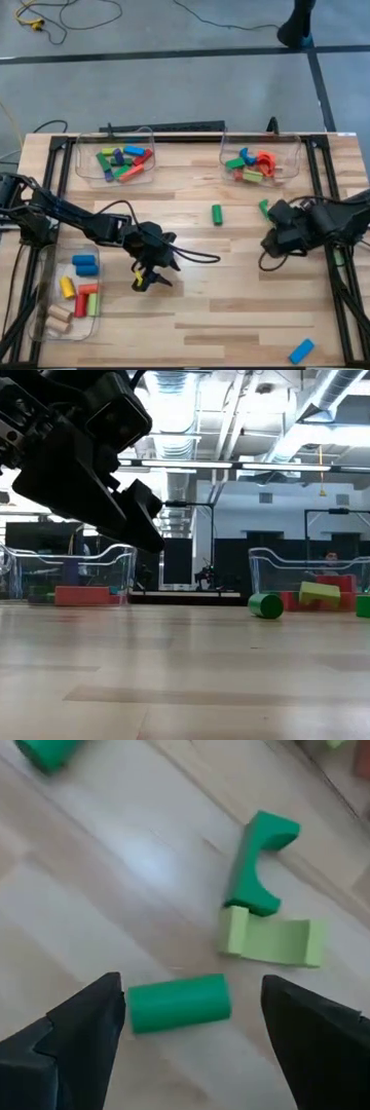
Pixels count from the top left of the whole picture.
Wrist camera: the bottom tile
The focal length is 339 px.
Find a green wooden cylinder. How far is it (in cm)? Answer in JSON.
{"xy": [178, 1004], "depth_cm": 20.1}
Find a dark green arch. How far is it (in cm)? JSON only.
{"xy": [248, 867], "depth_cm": 21.1}
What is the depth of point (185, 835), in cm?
24.0
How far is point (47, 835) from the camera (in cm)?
23.3
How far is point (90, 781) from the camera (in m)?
0.239
